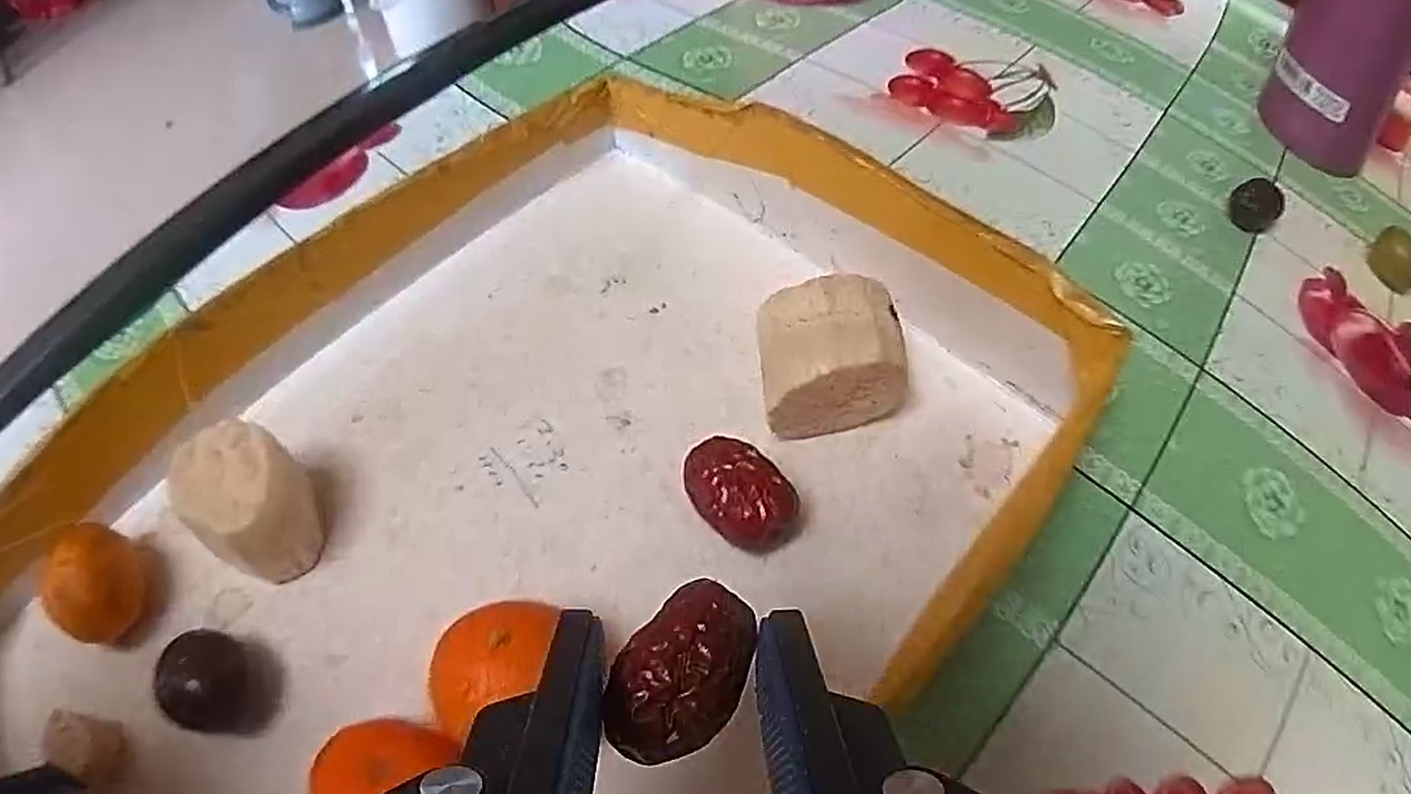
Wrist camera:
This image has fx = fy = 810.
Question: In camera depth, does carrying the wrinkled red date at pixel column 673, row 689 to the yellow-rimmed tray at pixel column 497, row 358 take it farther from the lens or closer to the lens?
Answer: Farther

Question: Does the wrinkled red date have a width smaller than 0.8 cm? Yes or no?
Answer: No

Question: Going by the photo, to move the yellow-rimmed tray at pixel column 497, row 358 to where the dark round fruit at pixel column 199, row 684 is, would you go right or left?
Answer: Left

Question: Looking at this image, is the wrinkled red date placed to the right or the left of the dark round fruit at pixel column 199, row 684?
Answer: Right

